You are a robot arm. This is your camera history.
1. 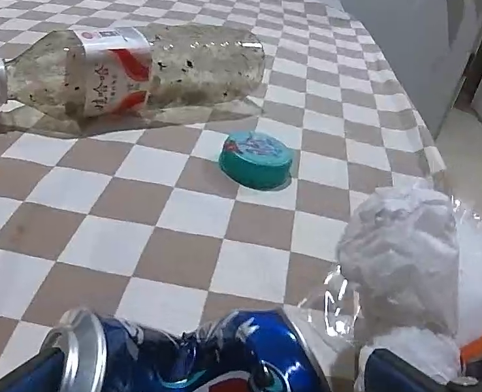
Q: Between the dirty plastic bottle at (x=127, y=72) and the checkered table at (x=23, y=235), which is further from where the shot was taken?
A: dirty plastic bottle
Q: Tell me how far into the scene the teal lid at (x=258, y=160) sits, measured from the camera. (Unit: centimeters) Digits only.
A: 32.9
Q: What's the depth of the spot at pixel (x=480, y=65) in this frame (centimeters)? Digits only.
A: 312.8
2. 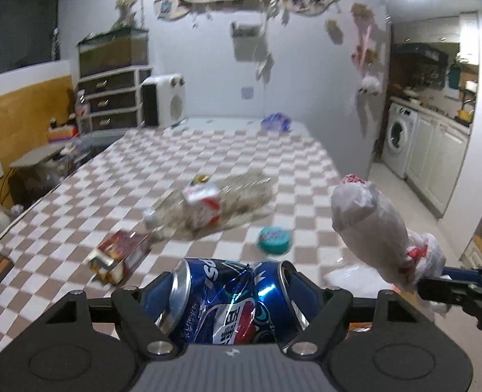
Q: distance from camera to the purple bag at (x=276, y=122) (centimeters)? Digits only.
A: 91.5
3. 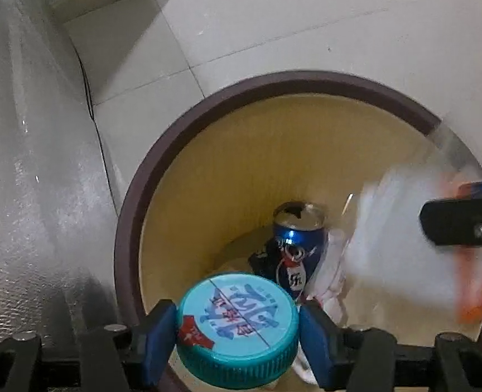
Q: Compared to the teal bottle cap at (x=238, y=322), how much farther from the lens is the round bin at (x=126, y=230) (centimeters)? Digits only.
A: 9.7
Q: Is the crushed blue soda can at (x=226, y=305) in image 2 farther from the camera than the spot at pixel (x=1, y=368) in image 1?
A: no
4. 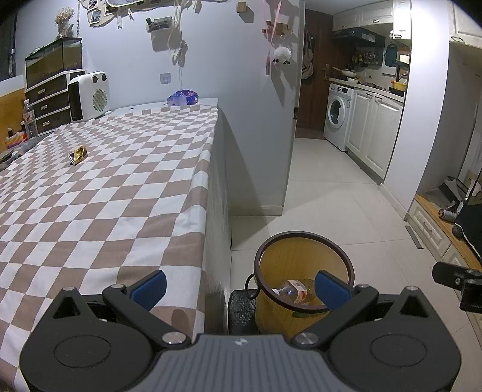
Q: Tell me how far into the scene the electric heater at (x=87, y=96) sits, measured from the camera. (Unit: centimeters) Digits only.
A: 71.6
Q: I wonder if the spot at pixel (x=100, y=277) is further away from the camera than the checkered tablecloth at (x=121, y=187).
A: no
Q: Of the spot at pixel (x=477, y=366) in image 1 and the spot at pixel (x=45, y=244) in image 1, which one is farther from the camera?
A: spot at pixel (x=45, y=244) in image 1
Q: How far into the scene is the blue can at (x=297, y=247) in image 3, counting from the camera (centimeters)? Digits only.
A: 41.6
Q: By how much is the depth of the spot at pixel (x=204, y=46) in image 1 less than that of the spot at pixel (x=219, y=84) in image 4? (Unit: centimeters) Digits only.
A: 63.0
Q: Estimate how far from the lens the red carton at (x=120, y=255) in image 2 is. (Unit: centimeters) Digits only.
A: 30.3
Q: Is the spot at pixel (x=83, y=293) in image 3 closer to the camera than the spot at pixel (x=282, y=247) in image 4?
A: yes
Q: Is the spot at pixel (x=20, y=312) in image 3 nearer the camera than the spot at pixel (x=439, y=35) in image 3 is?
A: yes
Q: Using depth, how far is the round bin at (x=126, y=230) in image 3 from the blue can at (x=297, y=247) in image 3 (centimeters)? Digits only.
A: 22.3
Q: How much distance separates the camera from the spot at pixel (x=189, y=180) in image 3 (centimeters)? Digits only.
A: 28.7
